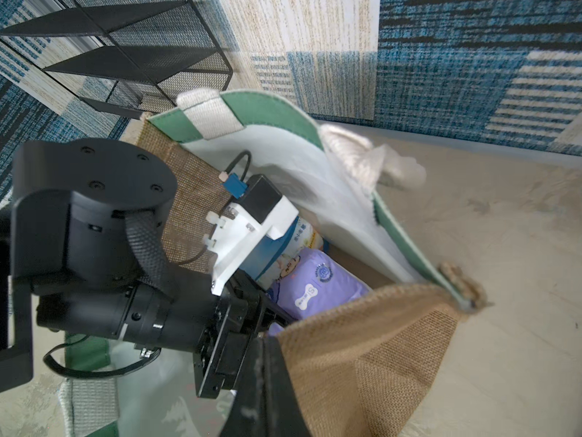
(1) whether the lilac tissue pack at pixel (319, 287) is farther from the viewer than point (520, 255)
Solution: No
(2) From the camera, how far is point (82, 45)? A rough figure will do. Write numbers in words.
Solution: Five hundred seven millimetres
(3) Does point (110, 212) sit beyond the 230 millimetres mark from the camera?
Solution: No
